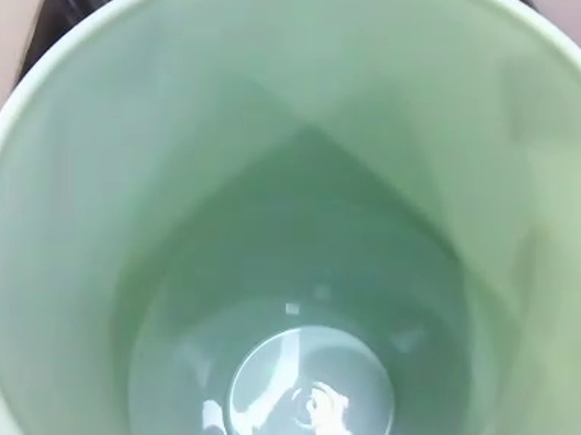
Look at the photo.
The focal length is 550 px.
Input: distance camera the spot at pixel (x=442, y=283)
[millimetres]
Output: 149 mm
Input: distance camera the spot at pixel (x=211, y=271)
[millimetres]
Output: 163 mm
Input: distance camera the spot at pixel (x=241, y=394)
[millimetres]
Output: 172 mm
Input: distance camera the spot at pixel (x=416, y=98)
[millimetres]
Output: 125 mm
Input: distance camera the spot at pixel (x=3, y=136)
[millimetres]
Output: 90 mm
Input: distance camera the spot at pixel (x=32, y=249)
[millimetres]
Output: 99 mm
